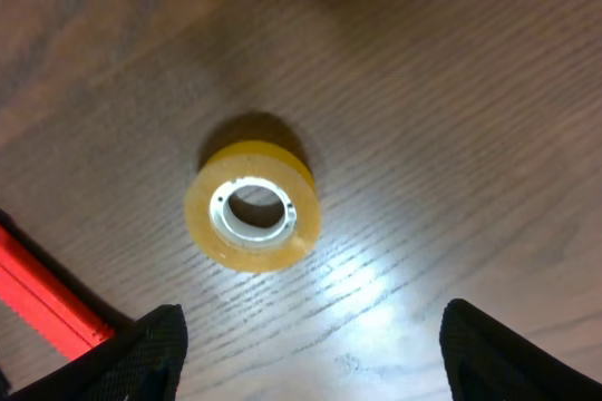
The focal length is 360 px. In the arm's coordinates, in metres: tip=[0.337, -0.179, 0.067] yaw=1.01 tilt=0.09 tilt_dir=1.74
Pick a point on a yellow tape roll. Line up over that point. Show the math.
Yellow tape roll: at (255, 250)
Spot straight below the gripper: (301, 229)
Offset right in the image ≈ -0.020 m
Offset up in the image ≈ -0.010 m
Image right, in the arm's axes = (cos(yaw), sin(yaw)) = (cos(1.01), sin(1.01)) = (0.532, 0.847)
Image up, in the arm's axes = (-sin(yaw), cos(yaw)) = (-0.847, 0.532)
Move = offset right × image right + offset up × image up = -0.020 × (0.532, 0.847) + (-0.010) × (-0.847, 0.532) = (-0.002, -0.022) m
New position = tip + move = (0.337, -0.179) + (-0.002, -0.022) = (0.335, -0.201) m
Distance to move = √((-0.002)² + (-0.022)²) = 0.022 m
Lined up before the move (within 0.02 m)? 0.022 ≥ 0.02, so no
